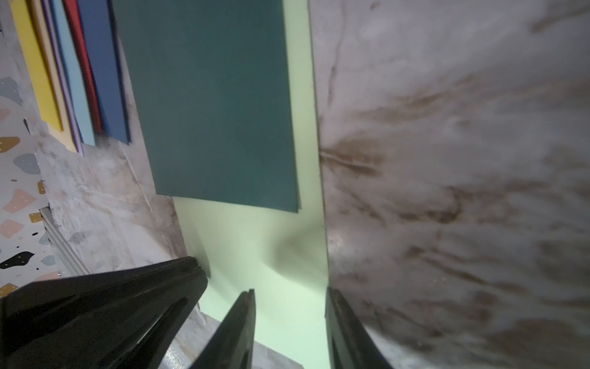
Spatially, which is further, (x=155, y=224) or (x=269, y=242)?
(x=155, y=224)

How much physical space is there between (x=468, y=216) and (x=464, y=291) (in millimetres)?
24

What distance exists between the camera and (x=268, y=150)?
0.300 feet

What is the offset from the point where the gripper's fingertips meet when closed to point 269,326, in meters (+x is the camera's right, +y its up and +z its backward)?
(-0.013, -0.029, -0.029)

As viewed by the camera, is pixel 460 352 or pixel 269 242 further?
pixel 269 242

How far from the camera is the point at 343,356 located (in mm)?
71

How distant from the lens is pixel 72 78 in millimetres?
153

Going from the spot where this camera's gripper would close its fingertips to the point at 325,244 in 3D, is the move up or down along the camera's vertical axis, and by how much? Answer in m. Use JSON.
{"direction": "up", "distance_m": 0.026}

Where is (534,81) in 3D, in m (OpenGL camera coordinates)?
(0.057, 0.022, -0.048)

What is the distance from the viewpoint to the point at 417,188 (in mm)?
66

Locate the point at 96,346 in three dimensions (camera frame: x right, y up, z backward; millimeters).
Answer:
(-77, -61, -82)

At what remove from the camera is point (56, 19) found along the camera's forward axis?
143 mm

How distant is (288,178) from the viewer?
0.090 m

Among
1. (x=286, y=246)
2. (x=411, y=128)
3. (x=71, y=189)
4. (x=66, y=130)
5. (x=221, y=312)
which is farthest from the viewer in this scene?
(x=71, y=189)

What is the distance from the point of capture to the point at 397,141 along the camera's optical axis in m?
0.066

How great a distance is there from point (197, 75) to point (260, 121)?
4.0 centimetres

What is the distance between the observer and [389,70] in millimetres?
62

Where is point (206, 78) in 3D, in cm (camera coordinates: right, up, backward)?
(-3.9, 4.5, -9.6)

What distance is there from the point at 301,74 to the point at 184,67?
64 millimetres

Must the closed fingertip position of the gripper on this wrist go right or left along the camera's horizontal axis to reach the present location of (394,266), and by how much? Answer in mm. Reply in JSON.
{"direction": "right", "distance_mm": 38}

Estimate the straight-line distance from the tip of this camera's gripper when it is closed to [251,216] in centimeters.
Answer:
4.3

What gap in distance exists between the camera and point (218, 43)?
88mm

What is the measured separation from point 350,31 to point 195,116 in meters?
0.081

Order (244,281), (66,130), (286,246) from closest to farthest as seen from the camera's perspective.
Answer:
(286,246), (244,281), (66,130)

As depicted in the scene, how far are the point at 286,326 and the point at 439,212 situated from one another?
97 millimetres

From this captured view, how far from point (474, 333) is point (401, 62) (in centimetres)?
8.5
